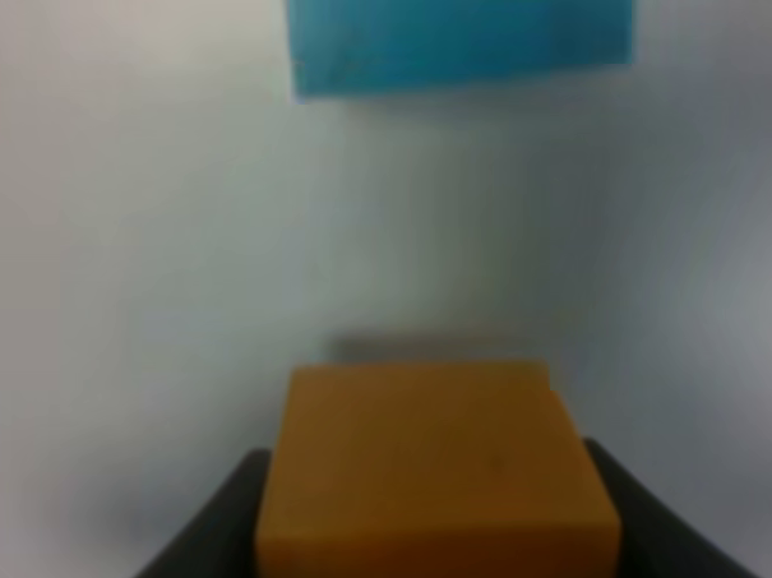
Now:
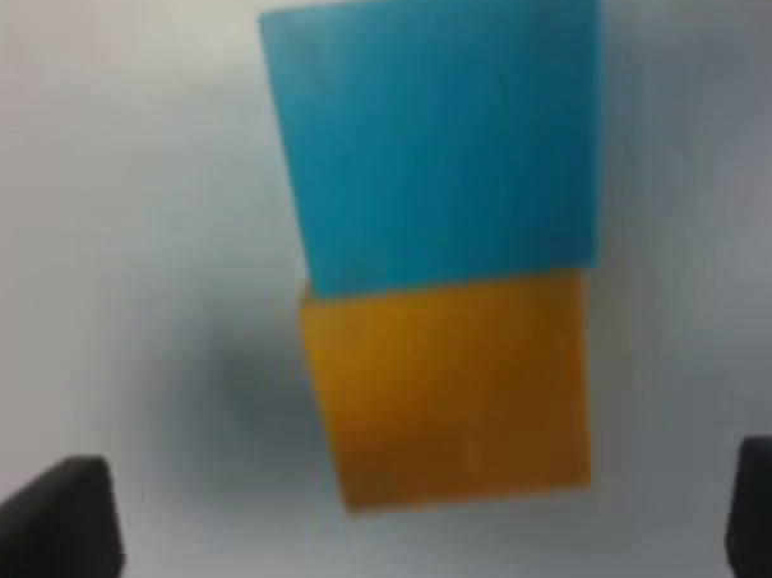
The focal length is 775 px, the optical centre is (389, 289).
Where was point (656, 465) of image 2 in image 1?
[658, 396]
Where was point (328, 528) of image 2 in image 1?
hidden
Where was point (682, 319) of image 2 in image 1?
[708, 228]
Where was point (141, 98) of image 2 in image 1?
out of view
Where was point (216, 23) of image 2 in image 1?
out of view
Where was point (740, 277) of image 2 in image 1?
out of view
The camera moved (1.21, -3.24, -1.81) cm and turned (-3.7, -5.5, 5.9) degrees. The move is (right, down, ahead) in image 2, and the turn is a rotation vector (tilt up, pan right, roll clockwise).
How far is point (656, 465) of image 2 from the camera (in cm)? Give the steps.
Match in image 1: (658, 396)
Lens distortion: small
Corrected for the turn = (658, 396) rotated by (3.7, 5.5, -5.9) degrees = (750, 316)
Parallax in y = 316 - 465 = -149 px
Pixels from centre = 316 - 289 = 27 px
Depth = (focal length * move down - pixels from centre * move ahead) / parallax = (775 * (-3.24) - 27 * (-1.81)) / (-149) = (-2511 - (-48.87)) / (-149) = -2462.13 / (-149) = 16.5 cm
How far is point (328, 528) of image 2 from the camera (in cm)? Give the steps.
Match in image 1: hidden, so can't triangulate
Depth by eye ~ 17.1 cm
